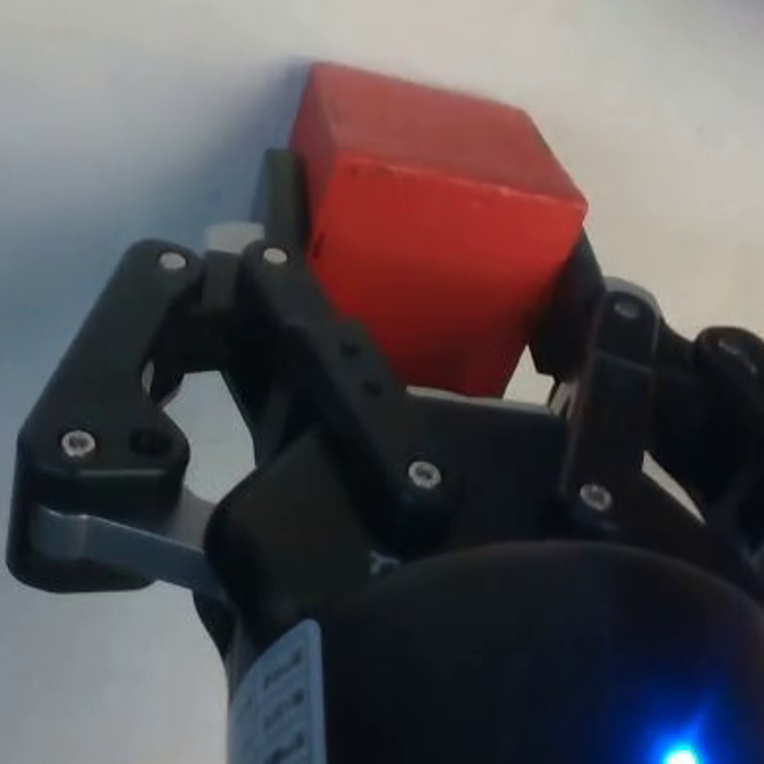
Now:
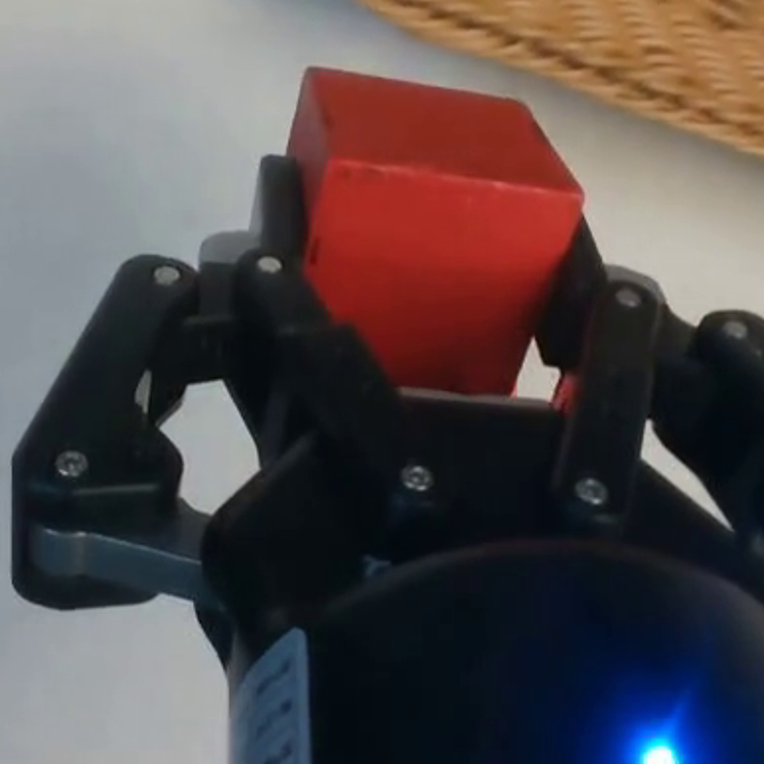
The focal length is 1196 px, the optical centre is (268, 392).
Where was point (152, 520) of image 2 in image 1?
moved
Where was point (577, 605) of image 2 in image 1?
on the gripper
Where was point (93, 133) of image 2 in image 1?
hidden
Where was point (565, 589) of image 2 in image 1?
on the gripper
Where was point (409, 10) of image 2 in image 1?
out of view
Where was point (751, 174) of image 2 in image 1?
out of view
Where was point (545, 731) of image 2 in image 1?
on the gripper
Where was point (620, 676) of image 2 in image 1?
on the gripper
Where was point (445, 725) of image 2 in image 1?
on the gripper
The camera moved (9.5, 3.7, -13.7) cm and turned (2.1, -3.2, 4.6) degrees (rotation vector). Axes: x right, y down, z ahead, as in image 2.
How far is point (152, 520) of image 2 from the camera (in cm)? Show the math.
Same point in image 1: it moved, so can't triangulate
Depth by eye ≈ 15.6 cm
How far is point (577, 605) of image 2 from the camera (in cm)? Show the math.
Same point in image 1: it moves with the camera, so can't triangulate
Depth by eye ≈ 11.5 cm
